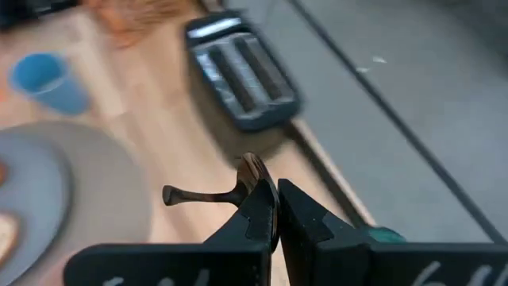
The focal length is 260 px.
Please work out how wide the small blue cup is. About 8 centimetres across.
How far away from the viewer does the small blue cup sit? Approximately 43 centimetres.
